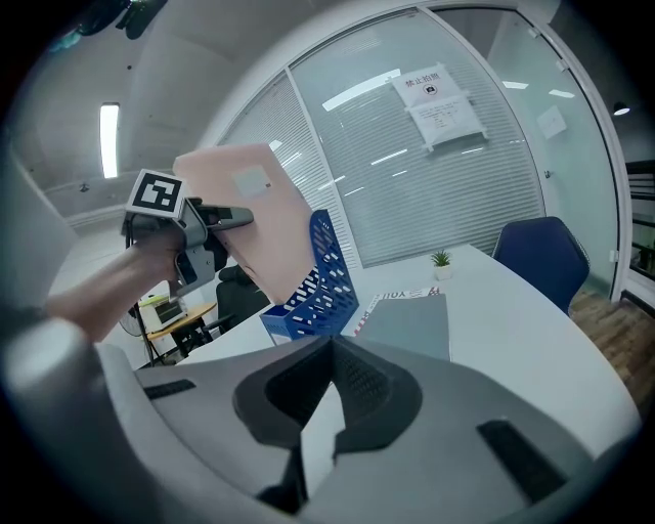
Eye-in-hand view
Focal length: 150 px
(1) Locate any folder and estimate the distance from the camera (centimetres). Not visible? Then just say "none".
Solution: (274, 237), 28.9 cm
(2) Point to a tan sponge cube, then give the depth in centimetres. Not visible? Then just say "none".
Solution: none
